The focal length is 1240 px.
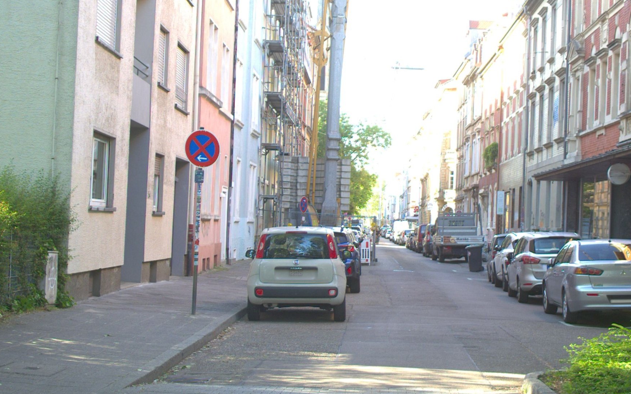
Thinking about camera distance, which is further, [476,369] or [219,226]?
[219,226]

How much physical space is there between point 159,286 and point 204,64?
26.3 feet

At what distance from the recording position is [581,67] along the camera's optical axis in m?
46.8

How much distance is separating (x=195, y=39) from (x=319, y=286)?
12.0 m

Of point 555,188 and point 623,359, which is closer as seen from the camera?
point 623,359

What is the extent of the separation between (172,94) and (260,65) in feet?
60.5

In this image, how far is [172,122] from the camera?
89.7 feet

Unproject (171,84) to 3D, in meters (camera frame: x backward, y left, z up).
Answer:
(-27.28, 3.17, 2.47)

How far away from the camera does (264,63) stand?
46110mm

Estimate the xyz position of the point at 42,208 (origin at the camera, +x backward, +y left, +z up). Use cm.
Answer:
(-1716, 377, -16)

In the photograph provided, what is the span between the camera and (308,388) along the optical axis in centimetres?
1217

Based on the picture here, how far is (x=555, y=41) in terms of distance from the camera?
54.9 m

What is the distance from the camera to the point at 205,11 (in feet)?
105

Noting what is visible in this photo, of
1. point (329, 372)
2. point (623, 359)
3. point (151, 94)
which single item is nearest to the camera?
point (623, 359)

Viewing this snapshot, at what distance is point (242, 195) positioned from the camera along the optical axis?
41.2 meters

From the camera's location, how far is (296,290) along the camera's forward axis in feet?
64.9

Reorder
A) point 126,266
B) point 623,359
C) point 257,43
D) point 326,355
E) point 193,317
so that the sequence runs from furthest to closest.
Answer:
1. point 257,43
2. point 126,266
3. point 193,317
4. point 326,355
5. point 623,359

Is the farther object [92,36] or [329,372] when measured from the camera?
[92,36]

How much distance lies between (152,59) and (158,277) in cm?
461

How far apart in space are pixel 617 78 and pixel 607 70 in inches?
77.6

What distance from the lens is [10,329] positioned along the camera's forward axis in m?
14.9

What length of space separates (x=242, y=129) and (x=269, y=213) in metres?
8.12

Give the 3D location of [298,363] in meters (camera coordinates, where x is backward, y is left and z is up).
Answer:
(-14.19, 0.20, -1.89)
